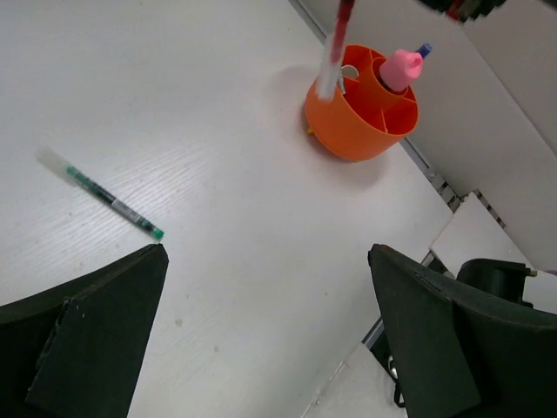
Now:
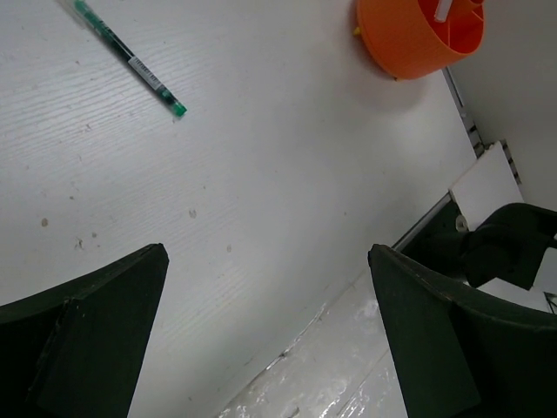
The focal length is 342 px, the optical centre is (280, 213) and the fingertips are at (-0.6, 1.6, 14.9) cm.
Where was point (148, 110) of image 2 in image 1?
[131, 240]
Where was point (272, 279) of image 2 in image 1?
[263, 371]
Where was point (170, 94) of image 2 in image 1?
[148, 223]
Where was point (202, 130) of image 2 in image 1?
[180, 246]
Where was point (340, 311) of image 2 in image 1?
[336, 390]
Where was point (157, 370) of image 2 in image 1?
out of view
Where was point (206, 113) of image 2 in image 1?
[183, 231]
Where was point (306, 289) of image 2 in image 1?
[298, 375]
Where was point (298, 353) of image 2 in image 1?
out of view
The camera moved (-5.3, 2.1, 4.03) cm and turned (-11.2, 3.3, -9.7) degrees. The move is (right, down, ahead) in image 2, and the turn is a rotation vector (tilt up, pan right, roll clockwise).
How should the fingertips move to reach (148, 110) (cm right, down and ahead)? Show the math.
In image 1: (131, 240)
Lens distortion: small
Corrected for the turn = (131, 240) rotated by (11.2, -3.3, 9.7) degrees = (108, 145)
Shift in x = 108 - 148 = -40 px
Pixels from centre = 108 - 280 = -172 px
Depth = (focal length · move right - pixels from centre · move ahead) / shift = (342 · (-5.3) - (-172) · 4.03) / (-40) = (-1812.6 - (-693.16)) / (-40) = -1119.44 / (-40) = 28.0 cm
Right of the camera ≈ -11.0 cm
Down from the camera ≈ -8.5 cm
Offset = (right, down, depth) - fingertips = (-11.0, -8.5, 28.0) - (-0.6, 1.6, 14.9) = (-10.4, -10.1, 13.1) cm
Between the fingers? no
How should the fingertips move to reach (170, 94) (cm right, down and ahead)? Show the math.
In image 1: (148, 223)
Lens distortion: small
Corrected for the turn = (148, 223) rotated by (11.2, -3.3, 9.7) degrees = (128, 130)
Shift in x = 128 - 170 = -42 px
Pixels from centre = 128 - 280 = -152 px
Depth = (focal length · move right - pixels from centre · move ahead) / shift = (342 · (-5.3) - (-152) · 4.03) / (-42) = (-1812.6 - (-612.56)) / (-42) = -1200.04 / (-42) = 28.6 cm
Right of the camera ≈ -9.4 cm
Down from the camera ≈ -10.1 cm
Offset = (right, down, depth) - fingertips = (-9.4, -10.1, 28.6) - (-0.6, 1.6, 14.9) = (-8.8, -11.7, 13.7) cm
Between the fingers? no
